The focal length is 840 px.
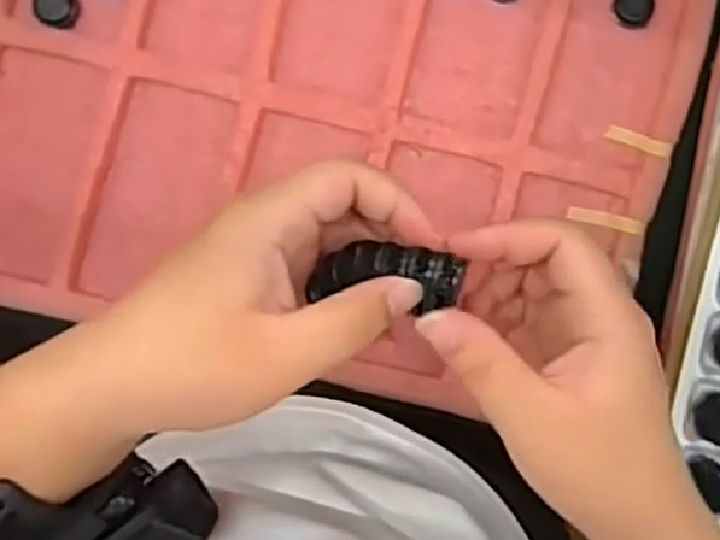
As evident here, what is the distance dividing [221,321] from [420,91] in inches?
14.41

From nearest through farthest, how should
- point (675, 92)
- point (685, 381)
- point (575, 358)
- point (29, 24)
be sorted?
point (575, 358)
point (685, 381)
point (675, 92)
point (29, 24)

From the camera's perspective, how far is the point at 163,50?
24.38 inches

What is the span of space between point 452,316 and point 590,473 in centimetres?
7.4

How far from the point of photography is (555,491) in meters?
0.293

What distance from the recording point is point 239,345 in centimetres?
28.0

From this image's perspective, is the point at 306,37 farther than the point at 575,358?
Yes

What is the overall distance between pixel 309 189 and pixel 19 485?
138 millimetres

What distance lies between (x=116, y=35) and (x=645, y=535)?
1.631 feet

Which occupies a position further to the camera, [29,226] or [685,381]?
[29,226]

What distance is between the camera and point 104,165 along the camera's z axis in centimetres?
63.2

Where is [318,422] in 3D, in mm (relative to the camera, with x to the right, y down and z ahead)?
(-20, 78, 447)

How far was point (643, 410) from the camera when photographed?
11.18 inches

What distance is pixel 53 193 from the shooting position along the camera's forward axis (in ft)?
2.086

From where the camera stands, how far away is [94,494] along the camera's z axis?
0.332 m

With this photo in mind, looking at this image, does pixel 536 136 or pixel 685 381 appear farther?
pixel 536 136

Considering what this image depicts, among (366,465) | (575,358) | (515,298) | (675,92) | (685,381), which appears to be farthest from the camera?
(675,92)

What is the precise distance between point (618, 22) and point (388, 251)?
0.368m

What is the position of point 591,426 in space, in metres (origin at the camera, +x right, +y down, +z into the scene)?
(0.080, 0.054, 0.286)

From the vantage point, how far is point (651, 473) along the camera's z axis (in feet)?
0.945

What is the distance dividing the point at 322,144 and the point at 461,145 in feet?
0.328

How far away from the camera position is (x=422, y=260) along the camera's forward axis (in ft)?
0.975

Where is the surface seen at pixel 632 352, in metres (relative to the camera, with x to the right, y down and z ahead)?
(0.093, 0.028, 0.281)
